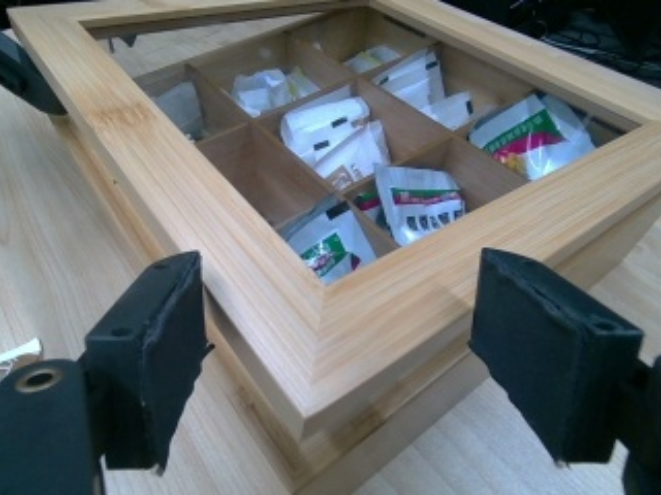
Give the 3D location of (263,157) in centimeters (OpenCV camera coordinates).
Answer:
(-3.4, -4.6, 22.6)

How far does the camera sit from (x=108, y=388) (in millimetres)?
63

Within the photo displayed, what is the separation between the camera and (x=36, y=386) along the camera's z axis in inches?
2.27

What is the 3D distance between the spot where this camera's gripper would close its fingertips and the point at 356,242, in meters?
0.069

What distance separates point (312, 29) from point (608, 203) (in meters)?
0.213

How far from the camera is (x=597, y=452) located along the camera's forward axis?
0.073 m

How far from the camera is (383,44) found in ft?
1.038

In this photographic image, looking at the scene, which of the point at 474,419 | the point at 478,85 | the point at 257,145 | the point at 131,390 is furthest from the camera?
the point at 478,85

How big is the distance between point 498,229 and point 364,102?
0.461ft

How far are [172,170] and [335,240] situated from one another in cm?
7.0

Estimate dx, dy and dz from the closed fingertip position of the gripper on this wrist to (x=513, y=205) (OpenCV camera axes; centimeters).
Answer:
(5.9, -2.3, 4.1)

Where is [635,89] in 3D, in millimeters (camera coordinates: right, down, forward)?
(153, -80, 235)

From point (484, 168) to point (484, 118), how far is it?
0.098ft

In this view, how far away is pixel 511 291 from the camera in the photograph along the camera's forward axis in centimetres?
8.5

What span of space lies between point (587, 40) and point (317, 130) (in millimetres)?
2019

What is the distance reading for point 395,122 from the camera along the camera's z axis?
9.52 inches

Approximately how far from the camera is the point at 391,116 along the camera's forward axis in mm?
243

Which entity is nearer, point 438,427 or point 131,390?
point 131,390

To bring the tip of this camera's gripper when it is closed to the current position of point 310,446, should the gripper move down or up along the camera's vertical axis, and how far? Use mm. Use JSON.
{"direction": "down", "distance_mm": 41}

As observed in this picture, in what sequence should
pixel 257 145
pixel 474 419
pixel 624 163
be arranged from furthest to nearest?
1. pixel 257 145
2. pixel 474 419
3. pixel 624 163

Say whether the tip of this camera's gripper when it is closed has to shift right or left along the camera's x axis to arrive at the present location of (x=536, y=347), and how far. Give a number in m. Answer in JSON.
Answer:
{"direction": "right", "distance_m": 0.033}

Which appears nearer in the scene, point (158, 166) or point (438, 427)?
point (158, 166)

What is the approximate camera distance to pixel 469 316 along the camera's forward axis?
0.105 meters

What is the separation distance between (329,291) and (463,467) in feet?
0.442

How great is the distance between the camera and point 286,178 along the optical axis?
0.709 feet

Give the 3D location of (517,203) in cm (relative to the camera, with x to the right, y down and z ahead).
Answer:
(6.3, -1.5, 15.5)

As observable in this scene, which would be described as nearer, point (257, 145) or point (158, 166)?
point (158, 166)
